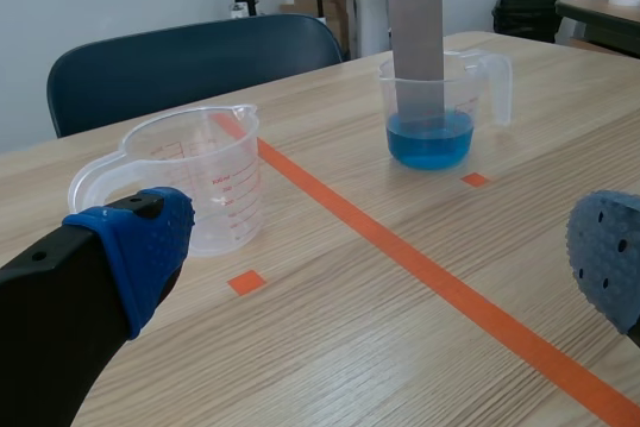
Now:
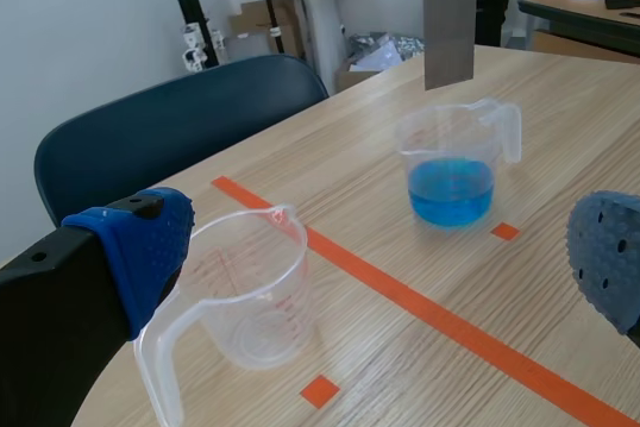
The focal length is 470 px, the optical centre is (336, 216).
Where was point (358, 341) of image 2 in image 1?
[298, 248]
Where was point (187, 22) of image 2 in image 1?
[236, 0]
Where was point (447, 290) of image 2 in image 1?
[400, 219]
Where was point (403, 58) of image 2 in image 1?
hidden
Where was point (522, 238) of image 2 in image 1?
[490, 187]
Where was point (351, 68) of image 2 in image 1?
hidden
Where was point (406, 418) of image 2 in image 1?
[321, 313]
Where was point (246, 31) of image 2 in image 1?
hidden
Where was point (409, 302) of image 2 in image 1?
[359, 224]
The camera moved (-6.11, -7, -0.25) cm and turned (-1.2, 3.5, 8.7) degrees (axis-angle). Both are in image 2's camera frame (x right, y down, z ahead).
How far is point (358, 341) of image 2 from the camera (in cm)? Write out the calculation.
Same point in image 1: (298, 248)
Lens distortion: small
Without the rotation = (298, 248) rotated by (1.2, -3.5, -8.7) degrees = (274, 246)
Disparity in y = 246 - 341 = -95 px
Pixels from centre = 246 - 216 = 30 px
Depth = (focal length * move down - pixels from centre * move ahead) / disparity = (470 * (-7) - 30 * (-0.25)) / (-95) = (-3290 - (-7.5)) / (-95) = -3282.5 / (-95) = 34.6 cm
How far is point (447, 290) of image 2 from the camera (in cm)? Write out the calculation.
Same point in image 1: (400, 219)
Lens distortion: small
Without the rotation = (400, 219) rotated by (1.2, -3.5, -8.7) degrees = (370, 202)
Disparity in y = 202 - 290 = -88 px
Pixels from centre = 202 - 216 = -14 px
Depth = (focal length * move down - pixels from centre * move ahead) / disparity = (470 * (-7) - (-14) * (-0.25)) / (-88) = (-3290 - 3.5) / (-88) = -3293.5 / (-88) = 37.4 cm
